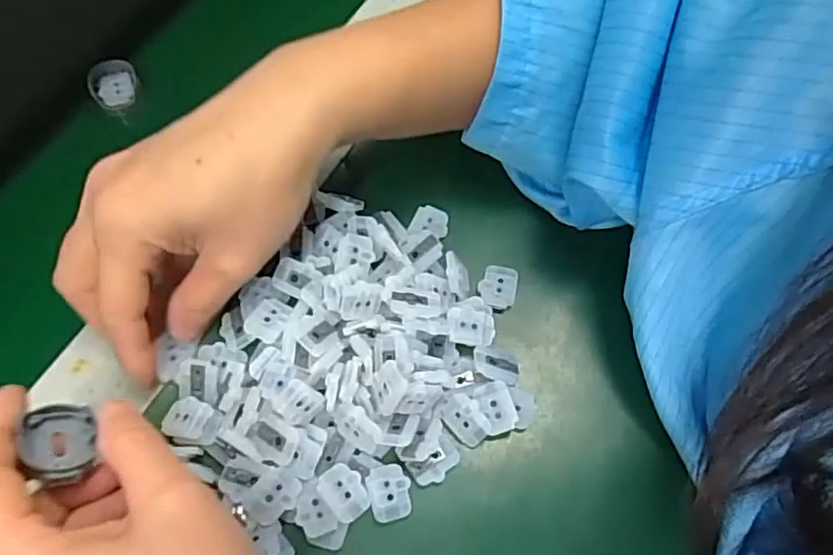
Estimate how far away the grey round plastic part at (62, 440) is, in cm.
22.4
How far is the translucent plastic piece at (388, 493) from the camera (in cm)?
25.4
